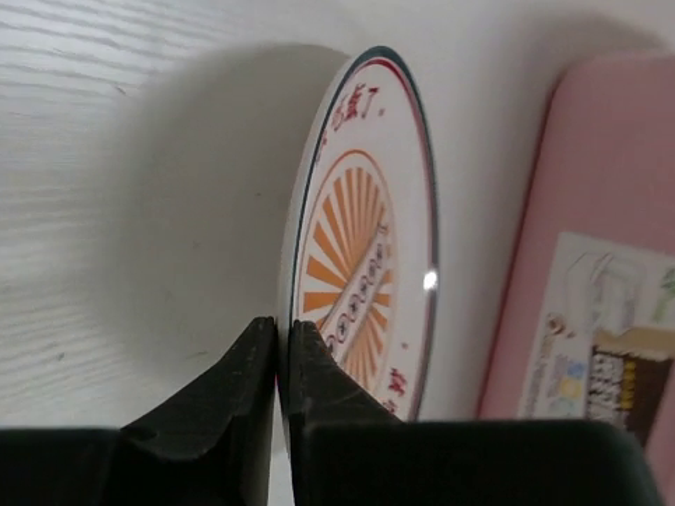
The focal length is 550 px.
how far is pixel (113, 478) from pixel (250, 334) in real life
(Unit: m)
Roughly 0.091 metres.
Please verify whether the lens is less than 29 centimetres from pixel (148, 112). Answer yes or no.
Yes.
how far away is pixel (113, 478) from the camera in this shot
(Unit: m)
Roughly 0.036 metres.
